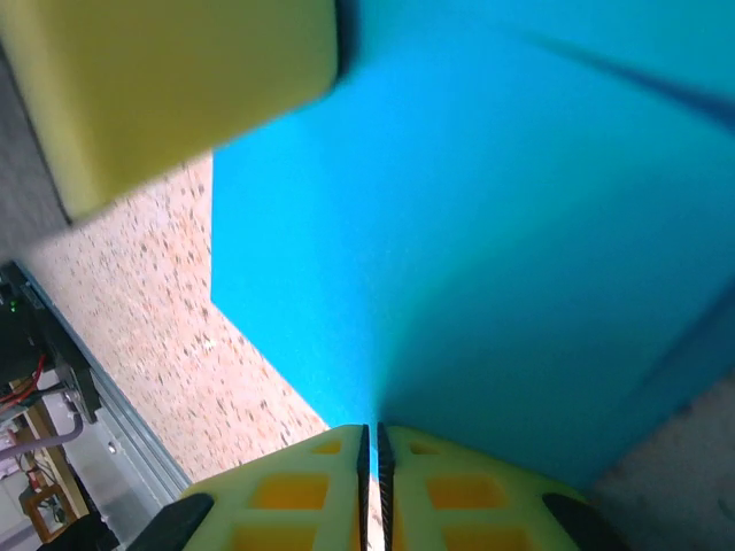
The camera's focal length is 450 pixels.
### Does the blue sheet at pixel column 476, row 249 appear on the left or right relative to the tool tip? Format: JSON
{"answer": "right"}

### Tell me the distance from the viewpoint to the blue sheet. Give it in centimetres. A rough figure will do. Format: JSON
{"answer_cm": 6}

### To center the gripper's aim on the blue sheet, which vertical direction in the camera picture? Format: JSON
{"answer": "up"}

